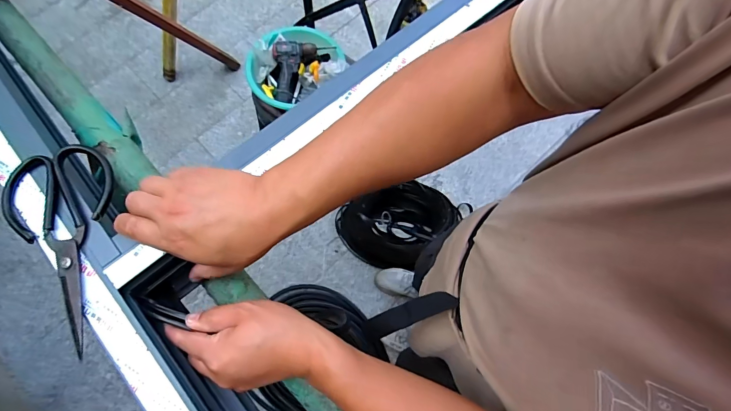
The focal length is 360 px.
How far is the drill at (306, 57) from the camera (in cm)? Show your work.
Edges: (290, 40), (290, 103)
Physical size ≈ 19.9 cm
Size in pixels = 103 - 40 = 63 px
Depth = focal length * physical size / size in pixels = 360 * 19.9 / 63 = 113.7 cm
